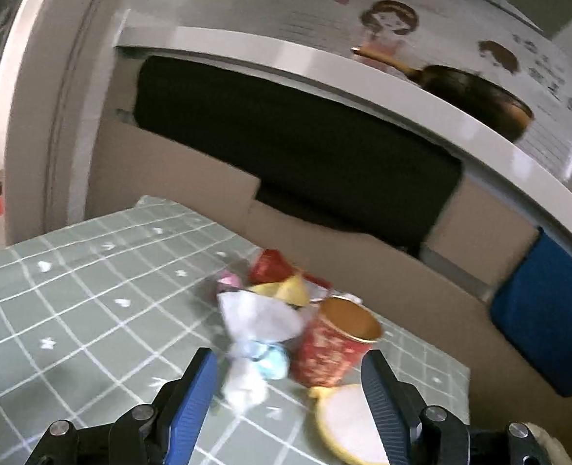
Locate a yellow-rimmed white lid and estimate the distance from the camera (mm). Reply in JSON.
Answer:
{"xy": [348, 426], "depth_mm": 218}

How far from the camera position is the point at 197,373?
0.298 ft

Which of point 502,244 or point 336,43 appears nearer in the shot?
point 502,244

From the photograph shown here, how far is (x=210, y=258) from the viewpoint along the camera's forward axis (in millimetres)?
420

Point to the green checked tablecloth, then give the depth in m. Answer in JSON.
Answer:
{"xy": [44, 326], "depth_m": 0.191}

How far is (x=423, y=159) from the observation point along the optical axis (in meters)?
0.399

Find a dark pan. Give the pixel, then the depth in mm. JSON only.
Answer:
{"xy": [477, 97], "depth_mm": 498}

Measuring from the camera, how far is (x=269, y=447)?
0.190 meters

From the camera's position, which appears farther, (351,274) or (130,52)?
(130,52)

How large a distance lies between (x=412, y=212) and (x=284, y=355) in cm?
28.5

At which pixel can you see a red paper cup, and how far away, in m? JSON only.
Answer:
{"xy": [331, 345], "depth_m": 0.243}

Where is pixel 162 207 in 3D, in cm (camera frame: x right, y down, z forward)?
(-21.9, -5.0, 50.5)

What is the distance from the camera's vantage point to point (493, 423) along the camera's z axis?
0.418 m

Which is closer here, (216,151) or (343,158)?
(343,158)

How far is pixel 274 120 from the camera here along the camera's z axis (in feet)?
1.543

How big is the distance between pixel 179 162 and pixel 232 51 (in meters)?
0.240

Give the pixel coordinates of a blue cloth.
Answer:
[560,321]

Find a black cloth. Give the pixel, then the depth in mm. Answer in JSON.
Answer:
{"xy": [287, 145], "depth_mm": 470}

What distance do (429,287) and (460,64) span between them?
32.92 inches

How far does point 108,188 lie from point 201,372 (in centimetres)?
72.3

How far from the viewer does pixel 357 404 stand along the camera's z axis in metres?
0.246

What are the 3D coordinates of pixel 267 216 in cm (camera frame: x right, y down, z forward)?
(-3.2, -2.8, 51.7)

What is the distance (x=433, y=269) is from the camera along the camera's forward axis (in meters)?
0.440
